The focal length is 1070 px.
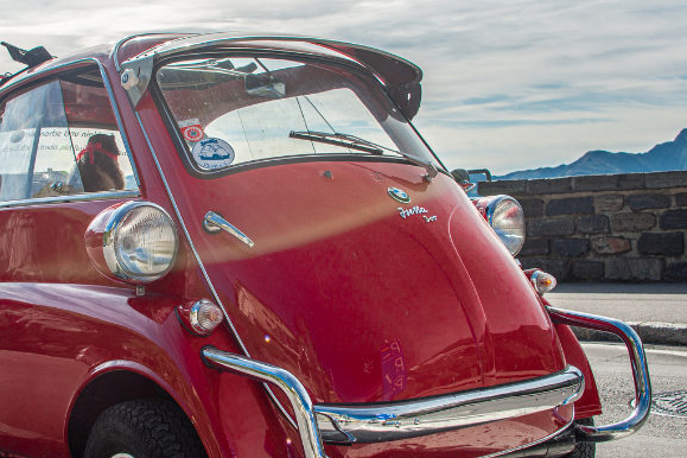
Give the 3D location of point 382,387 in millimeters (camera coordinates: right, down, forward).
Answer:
(103, 427, 2913)

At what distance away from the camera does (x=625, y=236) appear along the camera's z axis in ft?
41.9

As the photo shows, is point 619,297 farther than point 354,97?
Yes

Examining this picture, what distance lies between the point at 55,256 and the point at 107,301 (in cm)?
47

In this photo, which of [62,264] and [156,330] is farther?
[62,264]

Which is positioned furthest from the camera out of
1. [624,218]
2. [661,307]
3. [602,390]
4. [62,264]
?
[624,218]

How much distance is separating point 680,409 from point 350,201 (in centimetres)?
321

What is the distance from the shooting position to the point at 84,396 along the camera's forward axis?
11.0 feet

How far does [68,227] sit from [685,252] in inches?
394

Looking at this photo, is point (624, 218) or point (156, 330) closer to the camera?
point (156, 330)

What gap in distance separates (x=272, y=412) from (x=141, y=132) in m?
1.07

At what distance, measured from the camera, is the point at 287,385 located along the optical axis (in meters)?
2.71

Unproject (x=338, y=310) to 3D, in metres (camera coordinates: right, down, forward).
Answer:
(-0.02, 0.23, 3.00)

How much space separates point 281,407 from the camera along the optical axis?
277cm

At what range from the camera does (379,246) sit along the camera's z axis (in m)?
3.22

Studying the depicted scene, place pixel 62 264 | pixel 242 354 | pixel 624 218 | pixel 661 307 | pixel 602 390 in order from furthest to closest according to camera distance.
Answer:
pixel 624 218 → pixel 661 307 → pixel 602 390 → pixel 62 264 → pixel 242 354

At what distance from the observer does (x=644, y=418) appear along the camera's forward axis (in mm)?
3448

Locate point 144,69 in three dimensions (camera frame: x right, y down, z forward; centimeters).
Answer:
(-65, -52, 345)

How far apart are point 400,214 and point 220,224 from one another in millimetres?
596

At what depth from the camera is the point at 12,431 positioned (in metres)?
3.71

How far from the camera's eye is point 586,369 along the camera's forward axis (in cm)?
359

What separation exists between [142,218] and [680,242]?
1026 centimetres

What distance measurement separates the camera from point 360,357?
2.94 m
